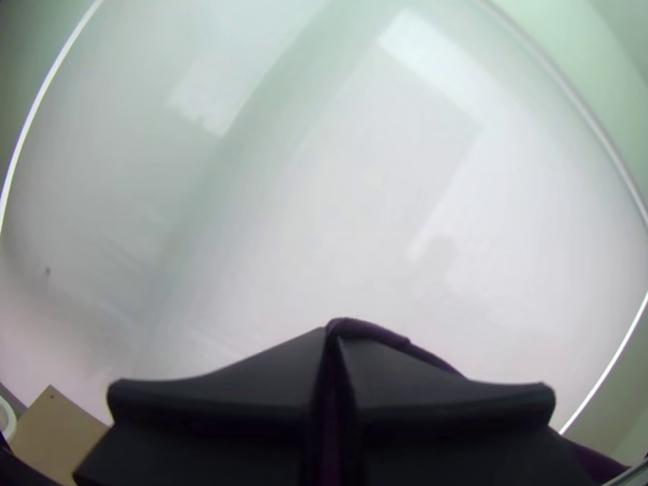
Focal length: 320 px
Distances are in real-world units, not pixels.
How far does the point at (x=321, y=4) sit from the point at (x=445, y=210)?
I get 49.7 cm.
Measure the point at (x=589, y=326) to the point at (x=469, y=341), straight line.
I'd say 46.7 cm.
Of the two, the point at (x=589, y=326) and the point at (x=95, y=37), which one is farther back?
That would be the point at (x=589, y=326).
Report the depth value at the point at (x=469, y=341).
Around 65.7 cm.
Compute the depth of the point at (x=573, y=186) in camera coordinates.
Roughly 63.0 cm from the viewpoint.
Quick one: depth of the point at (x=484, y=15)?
55.5 cm or so.
